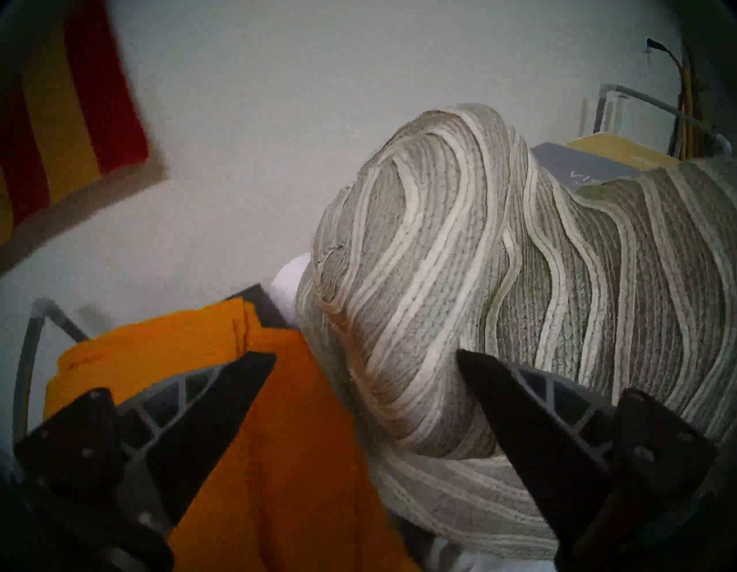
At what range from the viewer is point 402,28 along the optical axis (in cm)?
25.1

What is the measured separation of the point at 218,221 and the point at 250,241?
1.58 inches

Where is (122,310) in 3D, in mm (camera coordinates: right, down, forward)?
(-261, 28, 264)

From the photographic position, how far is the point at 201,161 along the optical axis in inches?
9.28

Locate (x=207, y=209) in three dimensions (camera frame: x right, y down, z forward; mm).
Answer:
(-155, -74, 262)

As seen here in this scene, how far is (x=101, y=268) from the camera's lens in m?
0.232

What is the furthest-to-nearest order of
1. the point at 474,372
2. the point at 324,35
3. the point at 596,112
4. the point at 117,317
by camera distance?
1. the point at 596,112
2. the point at 117,317
3. the point at 324,35
4. the point at 474,372

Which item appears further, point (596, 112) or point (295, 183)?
point (596, 112)

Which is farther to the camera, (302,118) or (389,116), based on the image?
(389,116)

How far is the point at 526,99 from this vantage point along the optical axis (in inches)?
14.95

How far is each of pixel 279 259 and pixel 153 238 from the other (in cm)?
13.2

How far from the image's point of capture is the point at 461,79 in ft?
1.032

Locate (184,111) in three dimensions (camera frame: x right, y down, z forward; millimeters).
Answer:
(-154, -146, 207)

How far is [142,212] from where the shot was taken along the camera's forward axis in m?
0.231

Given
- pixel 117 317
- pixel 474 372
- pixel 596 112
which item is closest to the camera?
pixel 474 372

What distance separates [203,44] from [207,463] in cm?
28.4

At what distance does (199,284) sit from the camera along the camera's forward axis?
297 mm

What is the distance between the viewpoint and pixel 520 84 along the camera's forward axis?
36.0 cm

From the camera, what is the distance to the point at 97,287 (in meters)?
0.238

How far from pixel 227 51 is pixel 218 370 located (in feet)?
0.847

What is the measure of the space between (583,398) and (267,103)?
29.9cm

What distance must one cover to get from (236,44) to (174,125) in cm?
8.5
